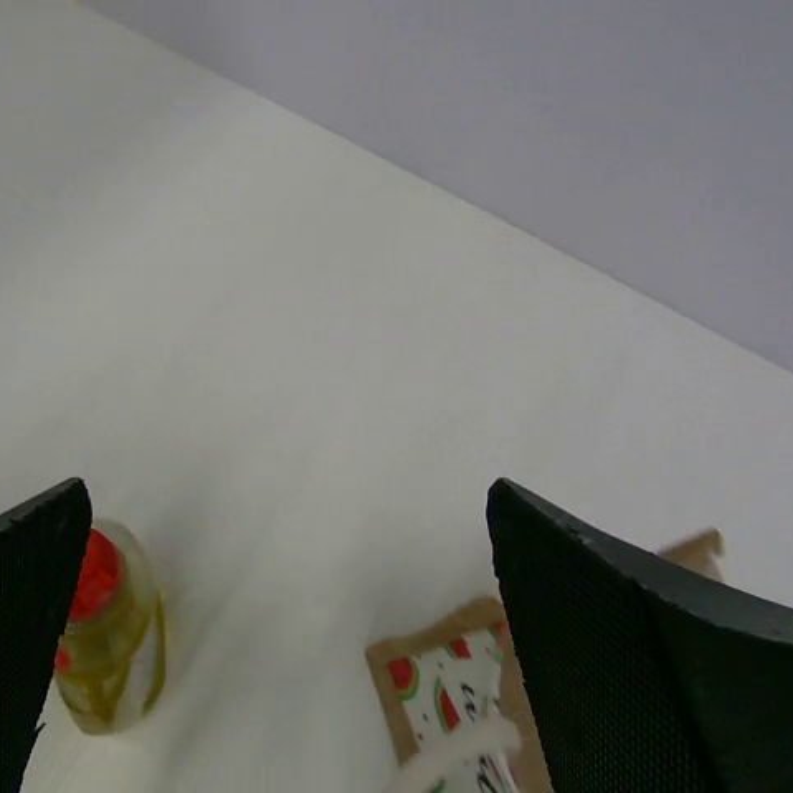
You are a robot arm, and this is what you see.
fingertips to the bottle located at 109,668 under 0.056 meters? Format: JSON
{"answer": false}
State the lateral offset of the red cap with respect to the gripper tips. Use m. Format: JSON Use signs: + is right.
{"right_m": -0.062}
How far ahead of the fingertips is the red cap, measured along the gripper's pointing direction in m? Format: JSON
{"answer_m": 0.015}
